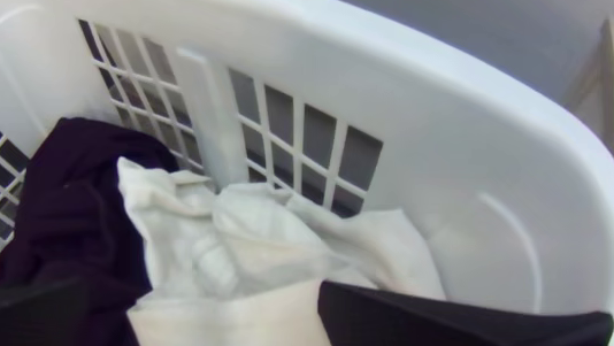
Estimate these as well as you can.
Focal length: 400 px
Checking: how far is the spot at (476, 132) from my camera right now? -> 139 millimeters
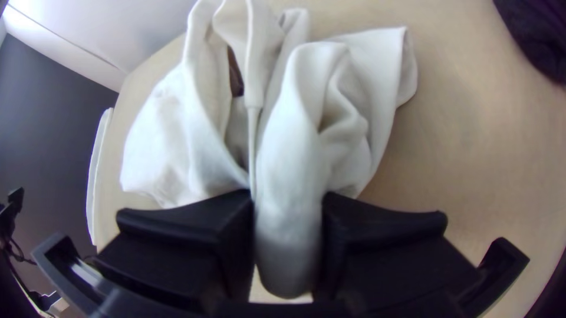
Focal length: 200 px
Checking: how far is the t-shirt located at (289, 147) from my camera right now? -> 72 millimeters
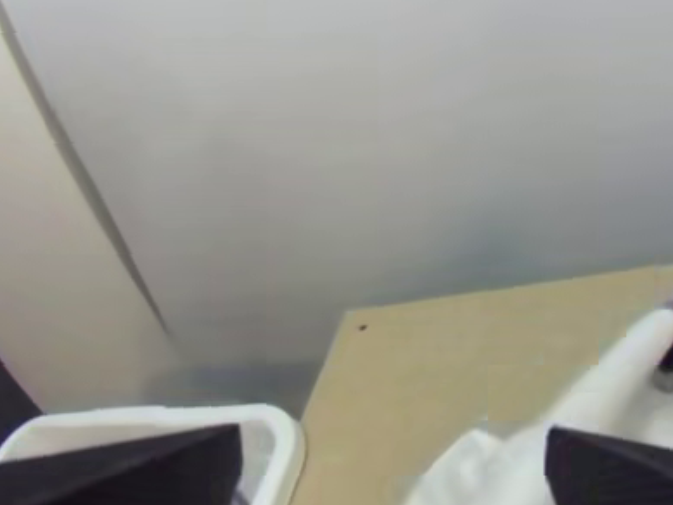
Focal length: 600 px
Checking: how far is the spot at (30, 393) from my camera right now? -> 1165 millimeters
